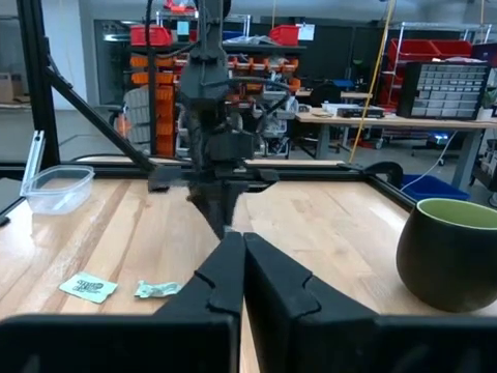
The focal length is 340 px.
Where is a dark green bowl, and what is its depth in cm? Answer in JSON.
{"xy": [456, 250], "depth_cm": 33.1}
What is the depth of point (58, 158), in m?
0.729
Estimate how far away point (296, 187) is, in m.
0.737
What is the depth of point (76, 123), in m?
3.843
